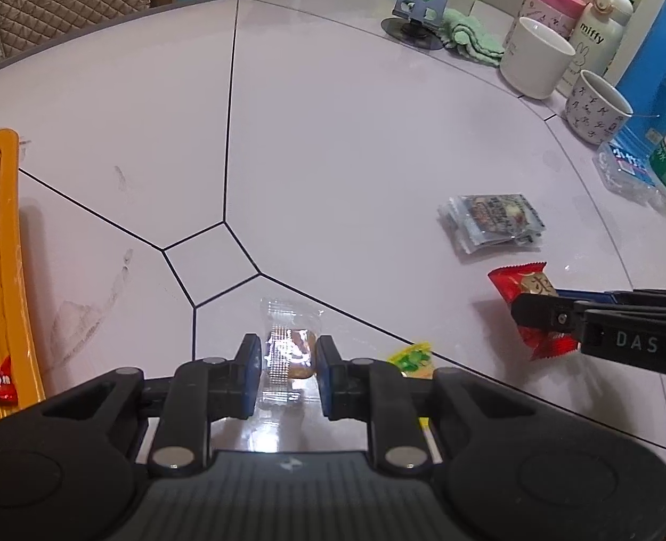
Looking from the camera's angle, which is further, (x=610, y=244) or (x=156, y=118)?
(x=610, y=244)

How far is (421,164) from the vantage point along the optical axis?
31.9 cm

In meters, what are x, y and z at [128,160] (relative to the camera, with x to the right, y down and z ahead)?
(-0.152, -0.082, 0.261)

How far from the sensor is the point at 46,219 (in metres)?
0.221

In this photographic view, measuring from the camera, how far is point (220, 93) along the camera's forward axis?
1.043ft

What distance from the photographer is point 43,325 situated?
0.615 feet

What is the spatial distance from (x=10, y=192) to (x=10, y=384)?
0.102 m

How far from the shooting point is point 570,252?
30.9 centimetres

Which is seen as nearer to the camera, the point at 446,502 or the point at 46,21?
the point at 446,502

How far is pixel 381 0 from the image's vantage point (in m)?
0.515

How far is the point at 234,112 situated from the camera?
0.308 metres

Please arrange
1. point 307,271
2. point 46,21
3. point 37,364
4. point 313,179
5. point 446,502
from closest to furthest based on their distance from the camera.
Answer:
1. point 446,502
2. point 37,364
3. point 307,271
4. point 313,179
5. point 46,21

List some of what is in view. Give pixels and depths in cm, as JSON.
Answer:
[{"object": "brown snack", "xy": [287, 357], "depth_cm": 14.7}, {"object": "small yellow-green candy", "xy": [413, 360], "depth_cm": 21.7}]

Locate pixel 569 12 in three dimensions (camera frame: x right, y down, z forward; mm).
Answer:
(348, -349, 396)

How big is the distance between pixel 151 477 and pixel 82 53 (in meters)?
0.449

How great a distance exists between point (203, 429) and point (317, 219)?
20.9 centimetres

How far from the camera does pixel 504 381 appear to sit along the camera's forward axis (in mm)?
235

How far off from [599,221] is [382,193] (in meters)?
0.247
